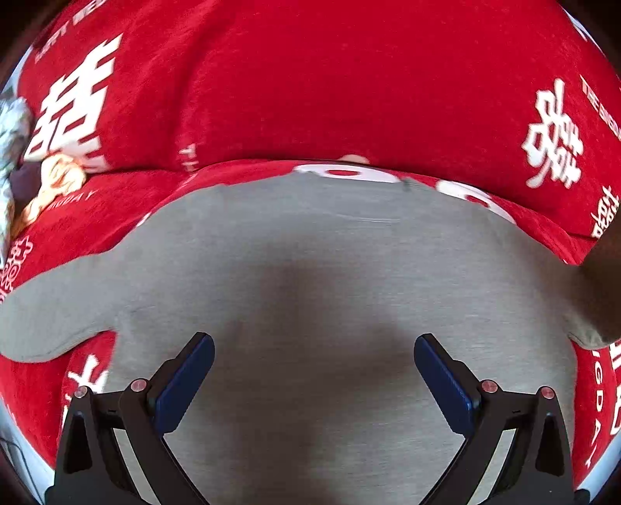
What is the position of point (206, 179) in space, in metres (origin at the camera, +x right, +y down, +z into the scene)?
(-0.136, -0.109, 0.274)

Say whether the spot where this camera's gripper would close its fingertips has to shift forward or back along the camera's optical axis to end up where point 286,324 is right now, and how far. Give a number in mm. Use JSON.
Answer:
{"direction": "forward", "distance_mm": 22}

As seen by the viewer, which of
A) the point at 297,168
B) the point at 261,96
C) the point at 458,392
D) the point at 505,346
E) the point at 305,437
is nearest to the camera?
the point at 458,392

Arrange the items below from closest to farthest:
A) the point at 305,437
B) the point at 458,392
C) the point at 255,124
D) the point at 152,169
1. the point at 458,392
2. the point at 305,437
3. the point at 255,124
4. the point at 152,169

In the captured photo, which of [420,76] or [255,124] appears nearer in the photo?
[420,76]

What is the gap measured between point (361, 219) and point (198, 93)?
0.880 ft

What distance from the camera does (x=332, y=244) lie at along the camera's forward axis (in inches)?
7.84

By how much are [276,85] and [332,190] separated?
0.476 feet

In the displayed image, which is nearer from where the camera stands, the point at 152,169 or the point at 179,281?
the point at 179,281

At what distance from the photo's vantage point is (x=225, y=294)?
0.164m

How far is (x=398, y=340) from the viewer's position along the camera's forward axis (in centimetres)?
14.6

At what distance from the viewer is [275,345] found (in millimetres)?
143

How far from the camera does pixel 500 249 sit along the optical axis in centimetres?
20.4

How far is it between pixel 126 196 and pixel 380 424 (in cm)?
42.9

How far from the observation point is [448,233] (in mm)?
214

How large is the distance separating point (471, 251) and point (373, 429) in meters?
0.186

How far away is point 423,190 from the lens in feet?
0.851

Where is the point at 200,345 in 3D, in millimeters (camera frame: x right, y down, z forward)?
(-50, 36, 94)

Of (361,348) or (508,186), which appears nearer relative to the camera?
(361,348)

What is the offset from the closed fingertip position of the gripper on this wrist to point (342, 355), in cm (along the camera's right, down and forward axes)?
(1.9, 2.2, 1.0)

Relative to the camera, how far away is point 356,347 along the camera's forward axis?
0.144 meters

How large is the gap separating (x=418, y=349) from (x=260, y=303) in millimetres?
106

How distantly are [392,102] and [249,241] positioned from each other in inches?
8.78

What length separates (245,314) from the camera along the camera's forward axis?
0.155 meters

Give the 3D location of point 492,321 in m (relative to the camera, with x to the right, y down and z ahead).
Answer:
(0.147, 0.047, 0.152)

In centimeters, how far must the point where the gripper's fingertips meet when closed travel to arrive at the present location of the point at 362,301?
5.1

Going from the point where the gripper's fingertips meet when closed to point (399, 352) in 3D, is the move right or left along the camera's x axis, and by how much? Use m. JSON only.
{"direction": "right", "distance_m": 0.057}
